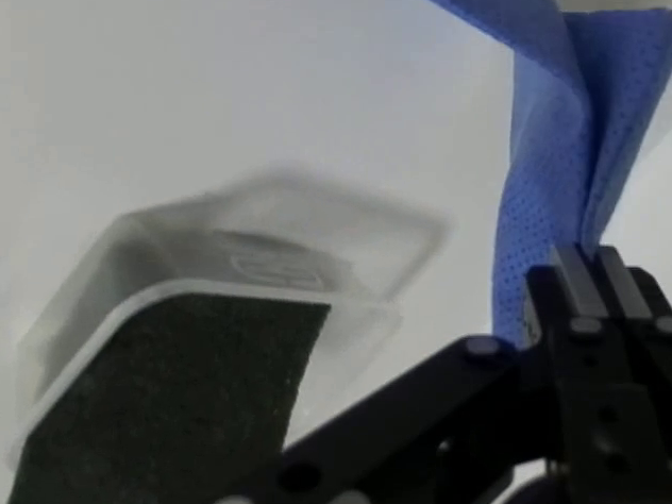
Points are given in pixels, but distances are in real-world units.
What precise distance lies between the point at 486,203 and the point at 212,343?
0.190 m

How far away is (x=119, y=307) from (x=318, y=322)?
0.136m

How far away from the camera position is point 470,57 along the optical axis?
1.226ft

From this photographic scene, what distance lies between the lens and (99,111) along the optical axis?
0.977ft

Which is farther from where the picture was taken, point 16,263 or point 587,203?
point 16,263

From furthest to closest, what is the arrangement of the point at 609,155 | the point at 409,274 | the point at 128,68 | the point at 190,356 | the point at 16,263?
the point at 409,274, the point at 190,356, the point at 16,263, the point at 128,68, the point at 609,155

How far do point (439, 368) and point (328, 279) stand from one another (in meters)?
0.333

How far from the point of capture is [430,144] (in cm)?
40.7

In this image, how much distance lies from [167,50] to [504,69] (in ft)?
0.590

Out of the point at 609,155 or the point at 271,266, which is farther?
the point at 271,266

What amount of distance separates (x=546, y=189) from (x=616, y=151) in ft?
0.060

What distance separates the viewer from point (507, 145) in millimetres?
442

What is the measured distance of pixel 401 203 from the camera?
433 millimetres

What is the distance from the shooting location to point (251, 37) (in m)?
0.305

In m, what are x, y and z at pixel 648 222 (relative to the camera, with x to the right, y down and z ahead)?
(0.239, -0.022, 0.569)

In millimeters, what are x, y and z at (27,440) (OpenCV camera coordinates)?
(-116, 71, 324)

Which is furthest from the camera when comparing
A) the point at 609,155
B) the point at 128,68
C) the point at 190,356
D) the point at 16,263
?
the point at 190,356

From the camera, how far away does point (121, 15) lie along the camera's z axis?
27.4 cm

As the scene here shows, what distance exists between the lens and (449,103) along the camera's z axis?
1.281ft

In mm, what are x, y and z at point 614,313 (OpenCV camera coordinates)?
(49, 11, 133)

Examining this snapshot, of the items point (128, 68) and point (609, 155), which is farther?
point (128, 68)

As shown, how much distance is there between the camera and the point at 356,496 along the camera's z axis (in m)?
0.092

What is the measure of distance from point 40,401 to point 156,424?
0.064 meters
